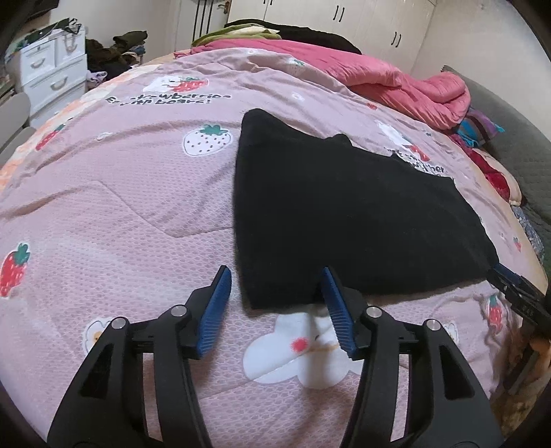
The camera sees point (x=219, y=352) at a depth of 105 mm.
The camera sees point (x=372, y=342) at a depth of 61 mm.
The camera sees point (x=246, y=349) at a depth of 109 mm.
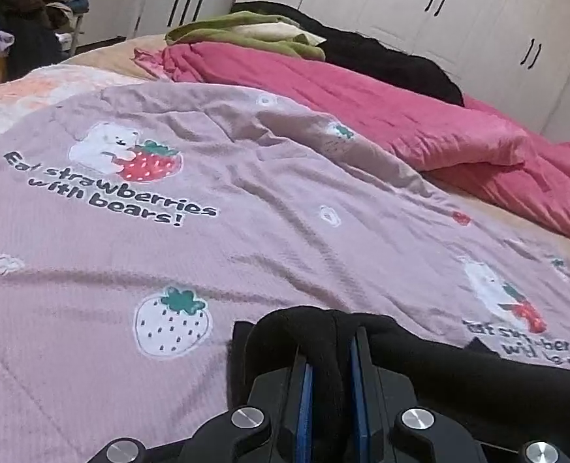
The camera sees point (x=190, y=307) at a depth of 327 mm.
The camera sees point (x=350, y=204) at a depth of 575 mm.
The camera sees point (x=424, y=94) at a depth of 1037 mm.
